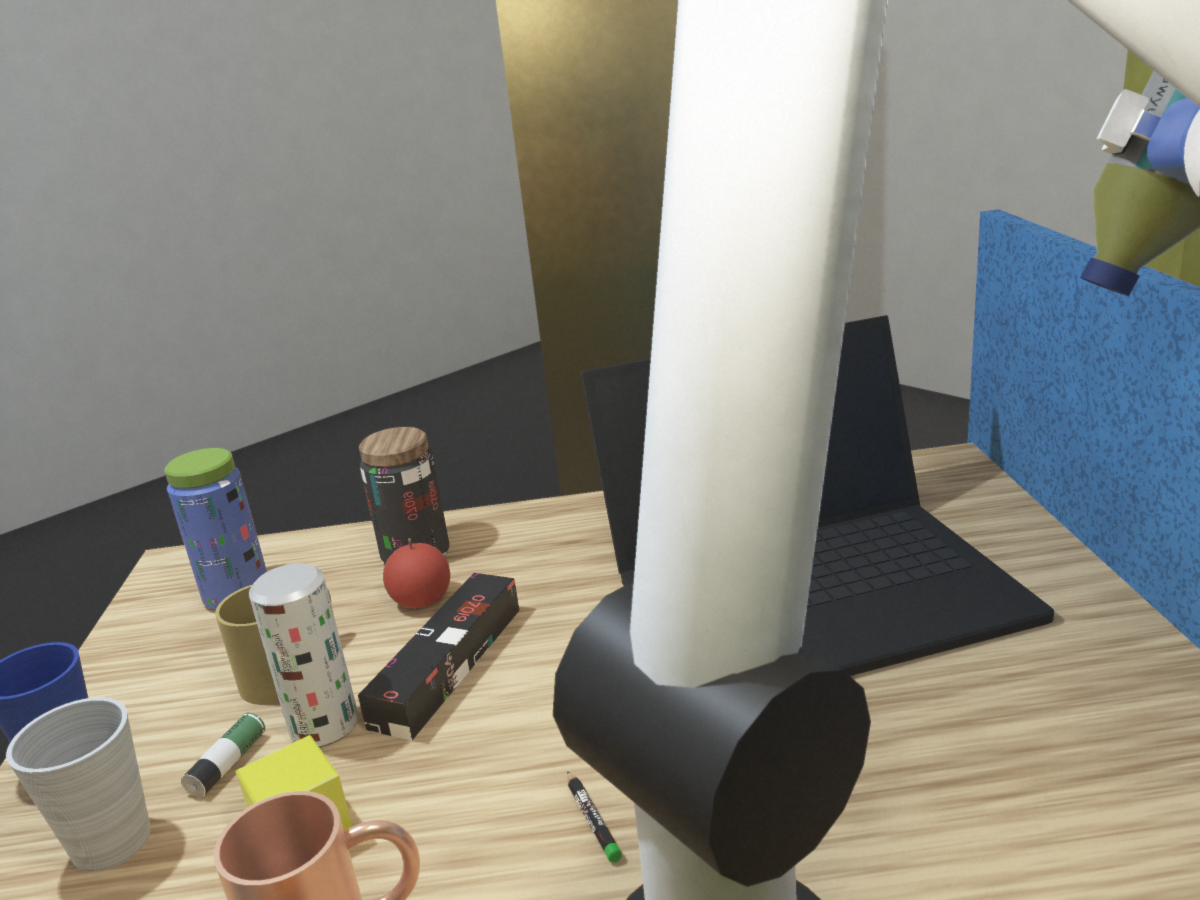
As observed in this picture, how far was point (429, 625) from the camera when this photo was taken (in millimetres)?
821

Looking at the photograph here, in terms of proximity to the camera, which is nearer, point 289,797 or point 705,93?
point 705,93

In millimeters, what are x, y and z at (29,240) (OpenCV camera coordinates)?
(-1519, -558, 2642)

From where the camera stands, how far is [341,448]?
10.143 feet

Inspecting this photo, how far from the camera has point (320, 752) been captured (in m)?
0.664

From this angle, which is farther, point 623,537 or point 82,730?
point 623,537

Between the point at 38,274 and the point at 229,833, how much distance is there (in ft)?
8.506

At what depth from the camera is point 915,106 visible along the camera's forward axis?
2756 millimetres

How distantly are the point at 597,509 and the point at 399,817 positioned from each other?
447 mm

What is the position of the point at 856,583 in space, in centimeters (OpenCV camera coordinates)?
(22.1, 11.5, 85.4)

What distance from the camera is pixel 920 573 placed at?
0.858 m

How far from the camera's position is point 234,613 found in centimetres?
82.1

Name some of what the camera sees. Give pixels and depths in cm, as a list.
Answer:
- cup [87,786]: 62.4 cm
- battery [222,755]: 72.4 cm

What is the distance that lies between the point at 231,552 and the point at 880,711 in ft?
1.925

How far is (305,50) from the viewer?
118.52 inches

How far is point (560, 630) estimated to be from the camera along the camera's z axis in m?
0.858

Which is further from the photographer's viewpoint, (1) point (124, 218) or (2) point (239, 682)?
(1) point (124, 218)

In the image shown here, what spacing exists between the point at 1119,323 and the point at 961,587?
0.815ft
